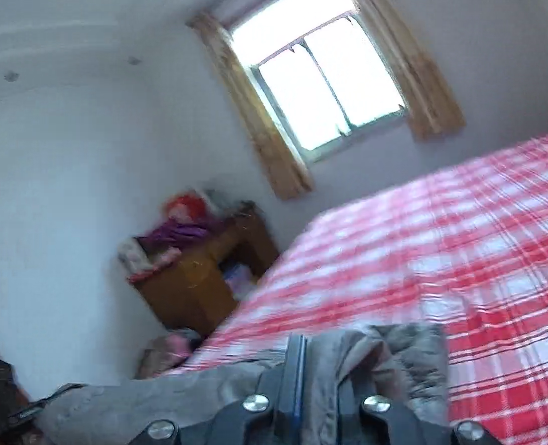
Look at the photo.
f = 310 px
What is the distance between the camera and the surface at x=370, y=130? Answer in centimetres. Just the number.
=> 211.8
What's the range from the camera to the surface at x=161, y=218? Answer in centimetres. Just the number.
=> 236.7
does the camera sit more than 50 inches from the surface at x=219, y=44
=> Yes
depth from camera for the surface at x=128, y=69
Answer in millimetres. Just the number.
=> 2522
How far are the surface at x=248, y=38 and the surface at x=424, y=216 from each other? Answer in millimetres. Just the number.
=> 2195
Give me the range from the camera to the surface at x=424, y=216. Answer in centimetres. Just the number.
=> 96.7
